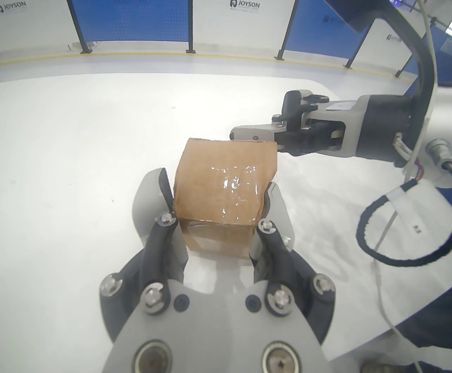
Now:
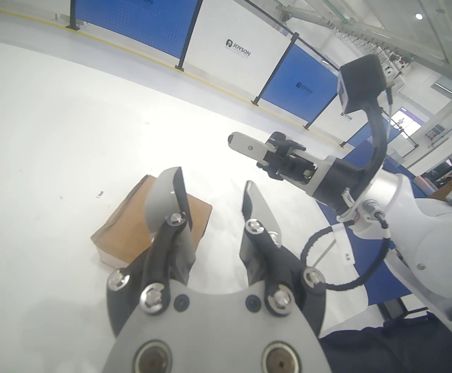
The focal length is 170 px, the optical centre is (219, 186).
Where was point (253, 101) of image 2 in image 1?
[276, 57]
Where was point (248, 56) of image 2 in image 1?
[257, 8]
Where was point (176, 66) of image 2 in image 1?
[187, 51]
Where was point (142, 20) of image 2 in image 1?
[142, 18]
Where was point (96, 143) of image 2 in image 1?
[130, 142]
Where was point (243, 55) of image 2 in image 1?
[252, 10]
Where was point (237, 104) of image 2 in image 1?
[260, 65]
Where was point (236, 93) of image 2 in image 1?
[256, 54]
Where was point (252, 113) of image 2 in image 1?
[279, 70]
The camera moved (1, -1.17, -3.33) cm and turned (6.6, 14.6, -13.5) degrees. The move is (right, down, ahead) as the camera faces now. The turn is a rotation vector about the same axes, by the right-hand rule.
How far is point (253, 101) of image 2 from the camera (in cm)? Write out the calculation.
Match in image 1: (276, 57)
Lens distortion: too large to triangulate
Estimated depth ≈ 315.9 cm
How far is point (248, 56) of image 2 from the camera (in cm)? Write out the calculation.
Match in image 1: (257, 8)
Lens distortion: too large to triangulate
Estimated depth ≈ 260.9 cm
